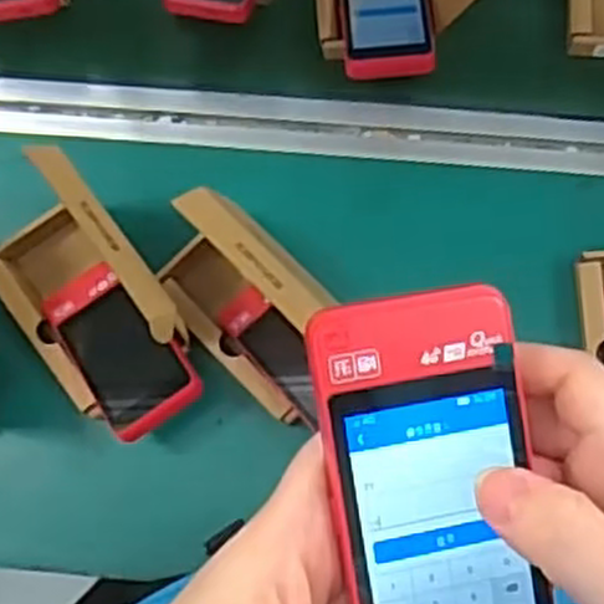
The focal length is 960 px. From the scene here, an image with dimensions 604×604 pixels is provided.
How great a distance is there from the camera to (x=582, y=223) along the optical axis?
2.247 ft

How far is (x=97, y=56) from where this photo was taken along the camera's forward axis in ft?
2.47

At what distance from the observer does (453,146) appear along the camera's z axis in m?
0.71

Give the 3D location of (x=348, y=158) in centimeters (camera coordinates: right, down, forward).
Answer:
(3.5, -10.7, 71.1)

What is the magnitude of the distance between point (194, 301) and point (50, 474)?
152 millimetres

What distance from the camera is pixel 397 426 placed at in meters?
0.29

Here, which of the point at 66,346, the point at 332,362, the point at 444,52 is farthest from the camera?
the point at 444,52

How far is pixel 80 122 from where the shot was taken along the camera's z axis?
29.53 inches

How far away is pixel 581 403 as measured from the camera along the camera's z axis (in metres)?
0.29

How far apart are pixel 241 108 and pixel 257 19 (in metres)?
0.07

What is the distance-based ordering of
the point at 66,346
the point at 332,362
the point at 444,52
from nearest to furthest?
the point at 332,362, the point at 66,346, the point at 444,52

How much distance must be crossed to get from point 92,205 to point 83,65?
0.21m

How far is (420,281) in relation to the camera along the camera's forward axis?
2.258 ft

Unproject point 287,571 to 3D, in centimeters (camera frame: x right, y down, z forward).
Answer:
(-0.4, 7.9, 28.5)

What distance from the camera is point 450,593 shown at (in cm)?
29.3

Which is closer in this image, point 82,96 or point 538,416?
point 538,416

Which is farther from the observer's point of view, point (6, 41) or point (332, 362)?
point (6, 41)

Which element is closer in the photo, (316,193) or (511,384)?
(511,384)

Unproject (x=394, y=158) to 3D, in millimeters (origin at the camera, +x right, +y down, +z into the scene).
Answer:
(69, -107, 710)

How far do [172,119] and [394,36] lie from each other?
0.18 m

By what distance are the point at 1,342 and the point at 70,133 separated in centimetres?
17.0

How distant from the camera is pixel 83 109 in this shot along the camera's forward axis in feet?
2.47

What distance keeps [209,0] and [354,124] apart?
0.14 meters
